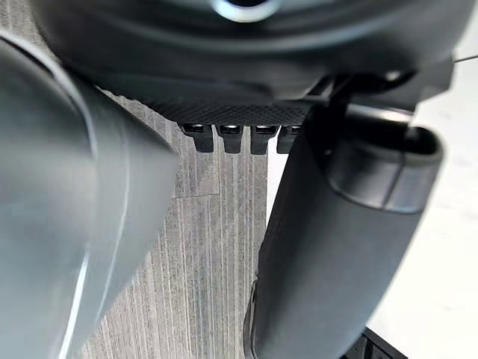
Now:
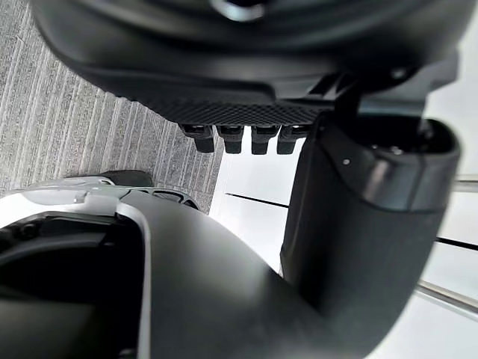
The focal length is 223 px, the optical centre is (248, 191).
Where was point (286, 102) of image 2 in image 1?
on the gripper
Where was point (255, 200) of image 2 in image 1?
hidden
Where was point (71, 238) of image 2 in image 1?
out of view
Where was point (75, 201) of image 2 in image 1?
out of view
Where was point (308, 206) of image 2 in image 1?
on the gripper
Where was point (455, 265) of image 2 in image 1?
out of view
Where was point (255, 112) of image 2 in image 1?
on the gripper
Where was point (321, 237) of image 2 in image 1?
on the gripper
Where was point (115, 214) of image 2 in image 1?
out of view
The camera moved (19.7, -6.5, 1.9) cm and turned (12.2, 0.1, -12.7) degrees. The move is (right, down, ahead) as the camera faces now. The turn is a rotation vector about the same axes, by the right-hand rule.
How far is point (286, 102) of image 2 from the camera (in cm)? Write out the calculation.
Same point in image 1: it moves with the camera, so can't triangulate
Depth ≈ 6.2 cm
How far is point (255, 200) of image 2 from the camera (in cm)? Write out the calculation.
Same point in image 1: hidden, so can't triangulate
Depth ≈ 43.9 cm
